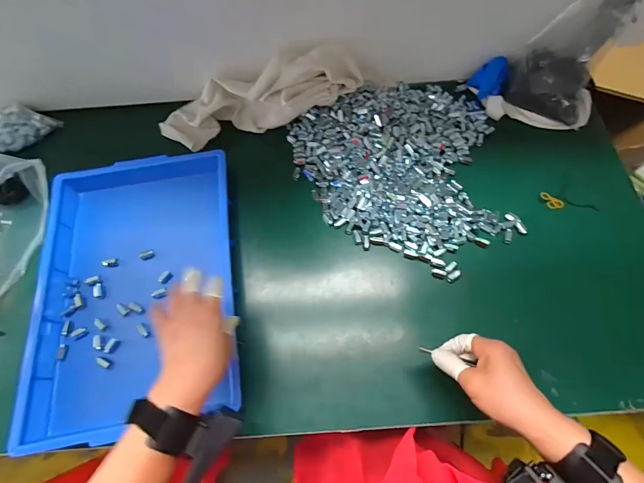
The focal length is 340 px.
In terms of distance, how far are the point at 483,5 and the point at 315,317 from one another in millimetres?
839

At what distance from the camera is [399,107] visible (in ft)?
2.031

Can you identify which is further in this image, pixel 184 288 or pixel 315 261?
pixel 315 261

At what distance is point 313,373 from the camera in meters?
0.487

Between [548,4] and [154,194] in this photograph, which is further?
[548,4]

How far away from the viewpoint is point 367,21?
913 mm

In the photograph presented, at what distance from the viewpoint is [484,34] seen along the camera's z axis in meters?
0.815

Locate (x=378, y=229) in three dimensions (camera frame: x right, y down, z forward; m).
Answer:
(0.097, -0.020, 0.559)

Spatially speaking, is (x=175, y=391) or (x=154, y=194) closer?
(x=175, y=391)

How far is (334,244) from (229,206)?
0.652 ft

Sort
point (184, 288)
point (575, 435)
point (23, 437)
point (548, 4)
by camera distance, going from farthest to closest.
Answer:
point (548, 4) → point (23, 437) → point (184, 288) → point (575, 435)

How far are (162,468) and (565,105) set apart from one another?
0.792 meters

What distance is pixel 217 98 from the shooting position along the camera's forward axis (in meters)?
0.638

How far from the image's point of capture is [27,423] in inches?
17.63

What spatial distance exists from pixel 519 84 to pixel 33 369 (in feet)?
2.989

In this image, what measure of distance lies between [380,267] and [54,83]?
37.46 inches

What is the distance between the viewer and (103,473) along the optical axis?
28.9 cm

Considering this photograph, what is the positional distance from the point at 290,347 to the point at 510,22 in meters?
0.869

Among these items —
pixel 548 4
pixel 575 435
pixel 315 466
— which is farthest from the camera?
pixel 548 4

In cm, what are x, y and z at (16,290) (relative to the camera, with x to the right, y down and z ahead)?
(-50.1, 8.1, 56.7)

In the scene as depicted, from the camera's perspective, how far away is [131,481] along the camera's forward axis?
282mm

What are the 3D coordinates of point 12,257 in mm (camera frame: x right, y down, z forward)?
(-518, 27, 578)

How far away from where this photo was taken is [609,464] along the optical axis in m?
0.262
